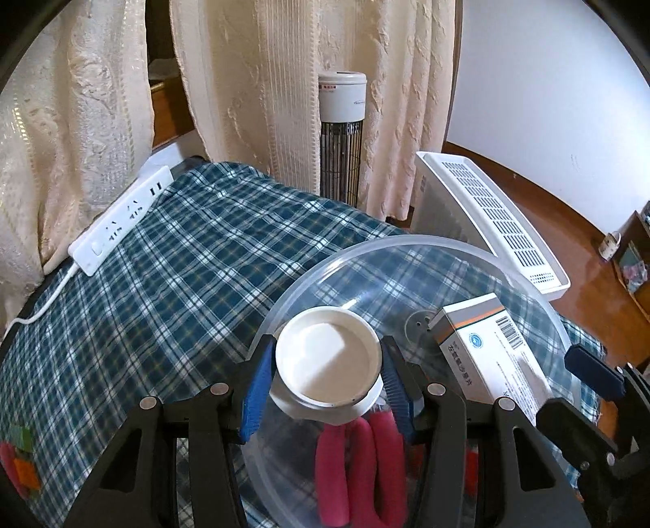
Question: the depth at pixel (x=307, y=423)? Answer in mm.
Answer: 131

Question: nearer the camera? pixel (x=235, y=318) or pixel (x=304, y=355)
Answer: pixel (x=304, y=355)

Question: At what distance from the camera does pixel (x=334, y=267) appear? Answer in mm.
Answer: 166

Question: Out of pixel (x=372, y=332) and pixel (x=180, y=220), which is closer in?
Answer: pixel (x=372, y=332)

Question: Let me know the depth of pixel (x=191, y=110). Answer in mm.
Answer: 288

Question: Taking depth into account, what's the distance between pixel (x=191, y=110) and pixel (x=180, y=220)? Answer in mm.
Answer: 203

